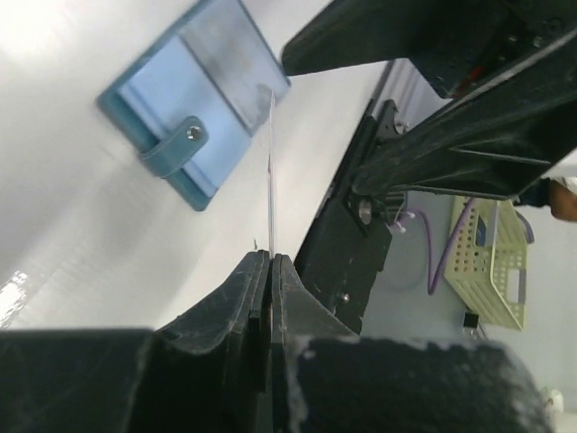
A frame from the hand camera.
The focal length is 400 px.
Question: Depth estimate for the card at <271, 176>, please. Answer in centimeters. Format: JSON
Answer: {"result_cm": 34.3}

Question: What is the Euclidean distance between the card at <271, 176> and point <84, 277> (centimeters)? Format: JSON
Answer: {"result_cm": 17.1}

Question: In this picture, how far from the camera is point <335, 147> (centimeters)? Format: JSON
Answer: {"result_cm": 44.2}

